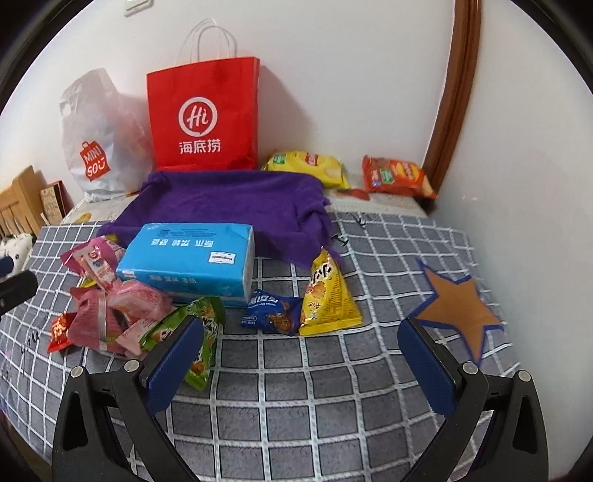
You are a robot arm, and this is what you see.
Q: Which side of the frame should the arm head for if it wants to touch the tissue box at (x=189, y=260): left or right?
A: Left.
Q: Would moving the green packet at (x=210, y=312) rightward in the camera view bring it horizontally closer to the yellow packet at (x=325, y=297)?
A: Yes.
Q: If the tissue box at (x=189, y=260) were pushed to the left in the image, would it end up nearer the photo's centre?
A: No.
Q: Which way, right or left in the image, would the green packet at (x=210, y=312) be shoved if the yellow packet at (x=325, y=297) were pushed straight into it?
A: Left.
